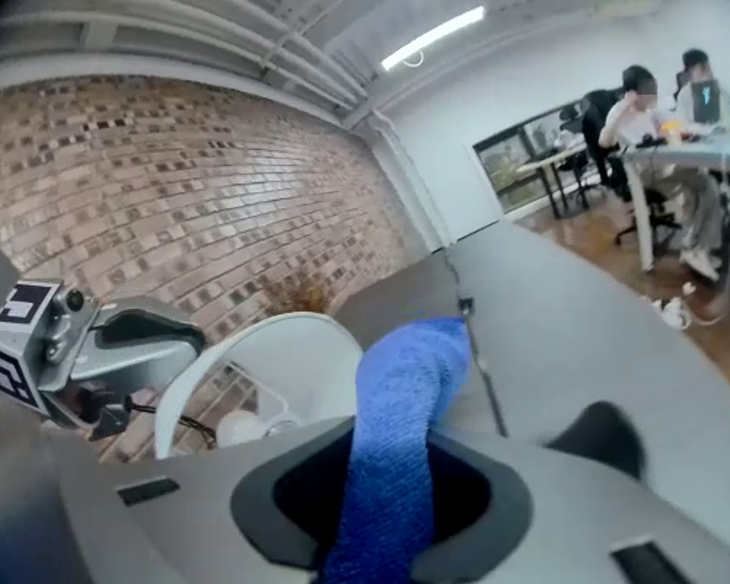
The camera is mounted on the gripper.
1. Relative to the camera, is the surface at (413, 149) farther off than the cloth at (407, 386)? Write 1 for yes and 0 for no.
1
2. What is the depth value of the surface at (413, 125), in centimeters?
291.5 cm
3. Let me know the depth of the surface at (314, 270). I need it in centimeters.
114.2 cm
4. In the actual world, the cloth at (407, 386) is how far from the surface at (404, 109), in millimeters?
3999 mm
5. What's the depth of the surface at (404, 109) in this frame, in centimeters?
284.0 cm
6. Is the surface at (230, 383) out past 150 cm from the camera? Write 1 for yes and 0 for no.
0
